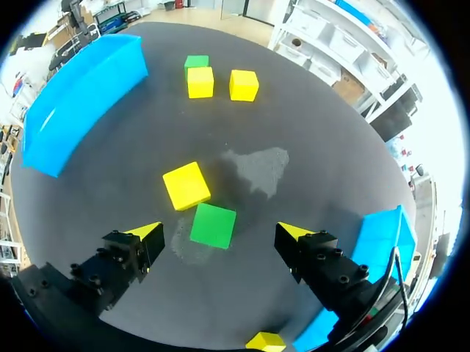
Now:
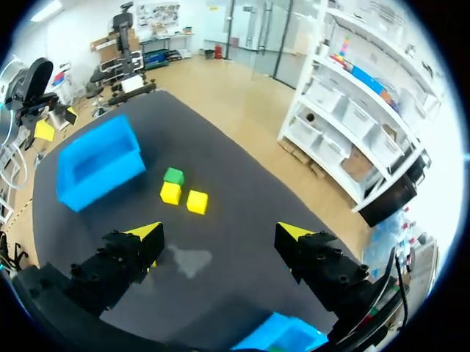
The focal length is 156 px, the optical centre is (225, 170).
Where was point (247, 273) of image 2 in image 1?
[331, 168]
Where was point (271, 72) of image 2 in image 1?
[240, 11]
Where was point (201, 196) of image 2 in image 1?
[248, 74]
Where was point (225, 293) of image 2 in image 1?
[320, 204]
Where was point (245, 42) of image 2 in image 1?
out of view
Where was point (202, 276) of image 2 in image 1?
[286, 186]
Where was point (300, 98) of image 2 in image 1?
[282, 26]
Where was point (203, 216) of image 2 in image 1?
[253, 105]
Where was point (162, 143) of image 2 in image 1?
[162, 50]
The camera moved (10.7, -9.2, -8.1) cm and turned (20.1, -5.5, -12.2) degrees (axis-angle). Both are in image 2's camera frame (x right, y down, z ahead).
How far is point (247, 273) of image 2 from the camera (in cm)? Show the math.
Match in image 1: (331, 168)
Lens distortion: too large to triangulate
Depth by eye ≈ 22.2 cm
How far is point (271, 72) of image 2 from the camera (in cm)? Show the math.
Match in image 1: (240, 11)
Lens distortion: too large to triangulate
Depth by eye ≈ 269.5 cm
